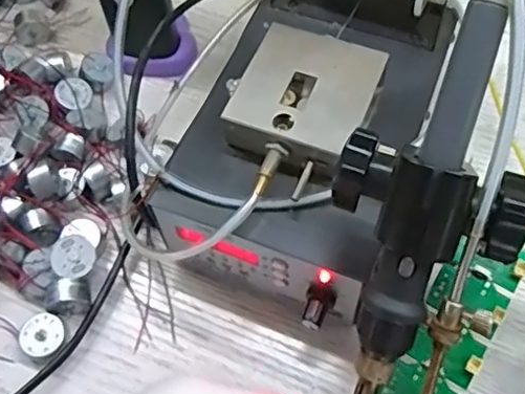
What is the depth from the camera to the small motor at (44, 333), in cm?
32.3
